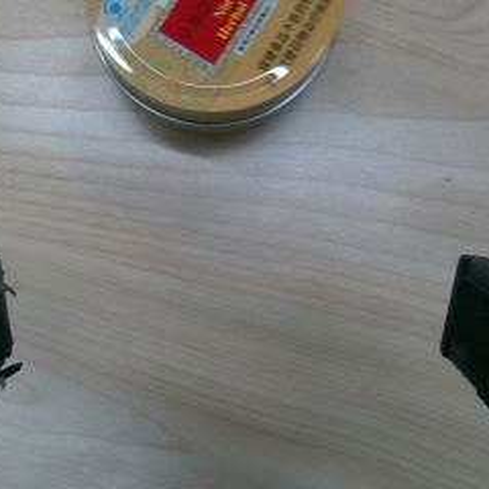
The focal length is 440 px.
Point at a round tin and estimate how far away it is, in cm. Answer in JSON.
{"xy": [212, 60], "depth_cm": 11.5}
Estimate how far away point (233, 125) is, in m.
0.13
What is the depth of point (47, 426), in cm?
13.6
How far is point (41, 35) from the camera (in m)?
0.14
